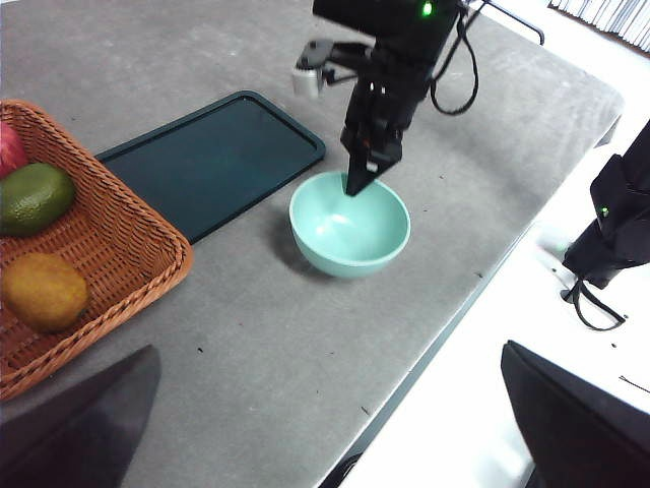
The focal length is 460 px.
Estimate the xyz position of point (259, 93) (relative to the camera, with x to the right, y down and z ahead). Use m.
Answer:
(-0.106, -0.220, 0.671)

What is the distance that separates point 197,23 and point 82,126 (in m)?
0.296

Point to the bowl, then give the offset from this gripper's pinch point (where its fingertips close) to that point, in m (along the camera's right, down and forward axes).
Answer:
[350,226], offset (0.020, -0.050, 0.394)

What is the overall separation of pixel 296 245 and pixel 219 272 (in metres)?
0.089

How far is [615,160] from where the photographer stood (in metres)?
0.464

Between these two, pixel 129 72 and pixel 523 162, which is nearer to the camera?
pixel 129 72

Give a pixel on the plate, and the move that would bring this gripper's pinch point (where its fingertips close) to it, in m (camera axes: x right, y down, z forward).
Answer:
[212, 158], offset (-0.148, -0.136, 0.444)

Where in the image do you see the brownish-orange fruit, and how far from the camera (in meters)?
[43, 291], 0.368 meters

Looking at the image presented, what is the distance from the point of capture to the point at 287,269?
490mm

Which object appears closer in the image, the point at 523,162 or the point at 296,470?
the point at 296,470

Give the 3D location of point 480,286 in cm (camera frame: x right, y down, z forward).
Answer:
(17.0, 4.8, 52.8)

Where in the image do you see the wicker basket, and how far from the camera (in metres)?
[142,255], 0.436 metres

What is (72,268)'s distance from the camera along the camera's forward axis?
1.282 feet

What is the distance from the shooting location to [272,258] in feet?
1.628

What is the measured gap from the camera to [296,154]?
1.966ft

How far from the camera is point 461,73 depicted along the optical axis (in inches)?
31.99

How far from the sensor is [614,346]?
1.646 feet

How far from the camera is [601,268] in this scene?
0.525m

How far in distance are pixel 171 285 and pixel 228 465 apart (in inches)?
5.94

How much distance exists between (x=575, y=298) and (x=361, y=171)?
11.40 inches

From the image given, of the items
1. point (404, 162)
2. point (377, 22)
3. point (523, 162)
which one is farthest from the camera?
point (523, 162)
